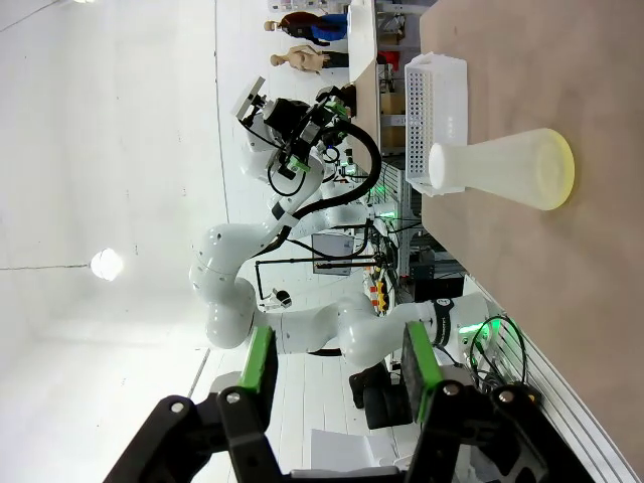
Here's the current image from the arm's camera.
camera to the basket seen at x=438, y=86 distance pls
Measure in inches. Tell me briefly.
Looks like 24.2 inches.
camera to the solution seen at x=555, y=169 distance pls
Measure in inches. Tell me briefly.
Looks like 14.5 inches.
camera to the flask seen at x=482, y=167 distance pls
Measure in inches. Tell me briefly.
Looks like 14.0 inches.
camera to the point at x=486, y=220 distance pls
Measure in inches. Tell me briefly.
Looks like 24.0 inches.
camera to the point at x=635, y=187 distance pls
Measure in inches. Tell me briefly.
Looks like 10.1 inches.
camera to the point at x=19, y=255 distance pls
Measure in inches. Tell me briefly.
Looks like 136.3 inches.
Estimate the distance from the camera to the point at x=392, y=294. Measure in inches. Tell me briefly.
Around 82.5 inches.
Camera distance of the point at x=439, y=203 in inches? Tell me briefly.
Maybe 33.8 inches.
